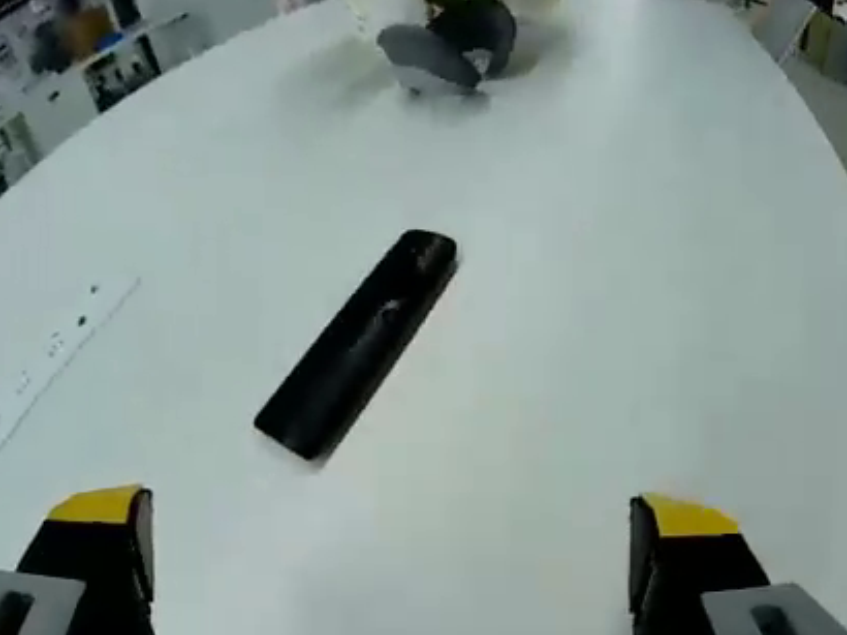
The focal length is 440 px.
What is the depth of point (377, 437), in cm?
19.2
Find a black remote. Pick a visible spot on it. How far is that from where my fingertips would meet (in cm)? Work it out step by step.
Where the fingertips would meet: pixel (389, 450), depth ≈ 12.4 cm
Black remote: pixel (317, 404), depth ≈ 19.9 cm
Ahead = object depth − fingertip depth = 19.9 − 12.4 = 7.5 cm
Right of the fingertips ≈ -3.6 cm
Down from the fingertips ≈ 0.8 cm
Straight-line distance = √(ahead² + right² + down²) = √(7.5² + (-3.6)² + 0.8²) = 8.4 cm
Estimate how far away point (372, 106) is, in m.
0.429
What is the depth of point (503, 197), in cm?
29.6
